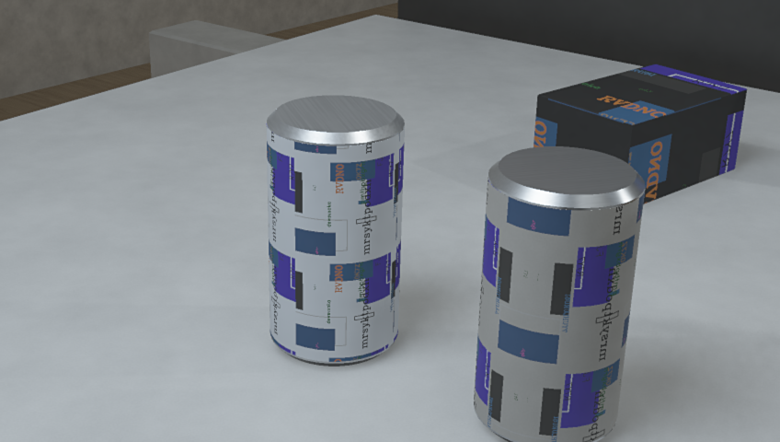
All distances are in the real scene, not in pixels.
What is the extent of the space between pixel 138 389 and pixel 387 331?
0.408 feet

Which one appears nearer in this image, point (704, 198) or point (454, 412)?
point (454, 412)

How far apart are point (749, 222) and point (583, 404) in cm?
31.0

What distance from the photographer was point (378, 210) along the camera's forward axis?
540 mm

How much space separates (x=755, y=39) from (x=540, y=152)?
0.663 m

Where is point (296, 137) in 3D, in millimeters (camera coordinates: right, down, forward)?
(-43, -38, 523)

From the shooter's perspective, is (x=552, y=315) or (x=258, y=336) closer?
(x=552, y=315)

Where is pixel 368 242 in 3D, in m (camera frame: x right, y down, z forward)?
(-0.010, 0.010, 0.543)

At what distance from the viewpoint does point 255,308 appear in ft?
2.044

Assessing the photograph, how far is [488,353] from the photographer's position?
503 millimetres

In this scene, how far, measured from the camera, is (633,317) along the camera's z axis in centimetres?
62.5

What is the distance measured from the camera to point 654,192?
2.557 feet

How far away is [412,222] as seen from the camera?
0.738 m

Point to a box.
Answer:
(649, 124)

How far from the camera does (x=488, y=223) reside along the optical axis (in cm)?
48.7

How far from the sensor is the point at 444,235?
72.0 centimetres

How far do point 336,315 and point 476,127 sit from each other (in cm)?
39.5

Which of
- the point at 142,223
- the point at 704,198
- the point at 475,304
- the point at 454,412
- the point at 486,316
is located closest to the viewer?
the point at 486,316
